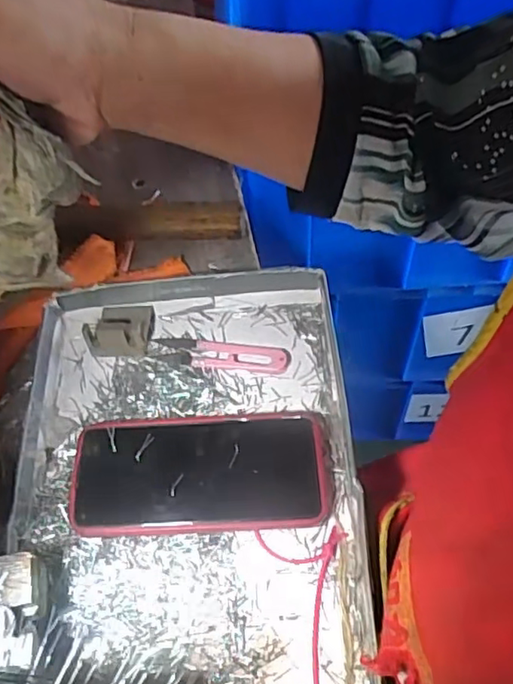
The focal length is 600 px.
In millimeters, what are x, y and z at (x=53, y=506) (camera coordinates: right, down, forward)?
(-130, 106, 371)

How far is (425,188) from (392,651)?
9.48 inches

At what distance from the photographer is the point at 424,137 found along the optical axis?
322 millimetres

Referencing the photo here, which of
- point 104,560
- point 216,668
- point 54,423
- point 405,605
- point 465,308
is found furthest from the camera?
point 465,308

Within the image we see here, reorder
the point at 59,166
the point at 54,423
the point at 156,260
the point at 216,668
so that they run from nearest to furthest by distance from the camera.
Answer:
the point at 59,166 → the point at 216,668 → the point at 54,423 → the point at 156,260

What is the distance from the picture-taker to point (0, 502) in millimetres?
373

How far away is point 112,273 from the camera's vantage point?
1.571 feet

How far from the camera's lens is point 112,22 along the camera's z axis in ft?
0.829

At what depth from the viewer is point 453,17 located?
0.916m

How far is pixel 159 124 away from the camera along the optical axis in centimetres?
29.4

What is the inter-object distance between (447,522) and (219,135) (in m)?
0.216

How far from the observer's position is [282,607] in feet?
1.116

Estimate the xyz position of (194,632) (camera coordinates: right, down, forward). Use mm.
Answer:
(-36, 170, 333)

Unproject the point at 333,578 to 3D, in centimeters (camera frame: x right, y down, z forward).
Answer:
(4.6, 14.3, 35.0)

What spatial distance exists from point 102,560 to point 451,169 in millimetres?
294

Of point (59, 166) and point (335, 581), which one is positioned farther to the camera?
point (335, 581)

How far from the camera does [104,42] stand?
0.814 ft

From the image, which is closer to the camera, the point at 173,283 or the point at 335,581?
the point at 335,581

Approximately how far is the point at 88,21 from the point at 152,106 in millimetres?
44

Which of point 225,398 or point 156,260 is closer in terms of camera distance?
point 225,398

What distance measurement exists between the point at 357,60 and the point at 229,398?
22.3 cm

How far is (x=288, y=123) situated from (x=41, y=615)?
280 mm

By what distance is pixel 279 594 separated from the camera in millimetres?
345
